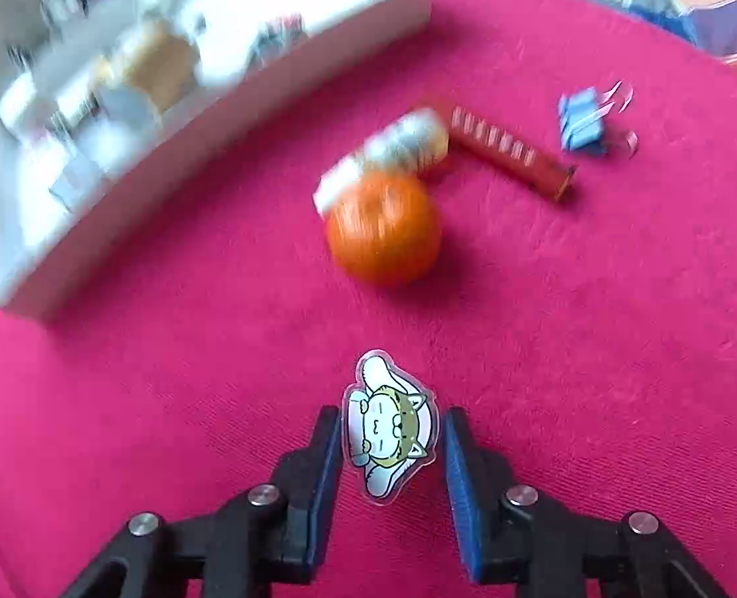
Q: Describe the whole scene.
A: A dark gripper reaches over a bright pink cloth, with a flat clear-edged cartoon cat piece between its jaws. Beyond it are an orange fruit, a whitish patterned cylinder, a red stick-shaped item and a blue binder clip. A pale open container with blurry odds and ends sits at the upper left.
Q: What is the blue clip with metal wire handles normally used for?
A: It is normally used to hold sheets of paper together.
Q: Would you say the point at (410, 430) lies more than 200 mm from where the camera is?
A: No.
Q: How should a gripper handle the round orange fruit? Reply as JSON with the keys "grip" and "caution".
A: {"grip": "close gently around opposite sides of the fruit", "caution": "avoid squeezing hard, as it can bruise or roll away"}
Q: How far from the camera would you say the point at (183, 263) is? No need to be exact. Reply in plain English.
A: Estimated at 168 mm.
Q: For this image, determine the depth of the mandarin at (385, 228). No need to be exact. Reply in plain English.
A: 121 mm from the camera.
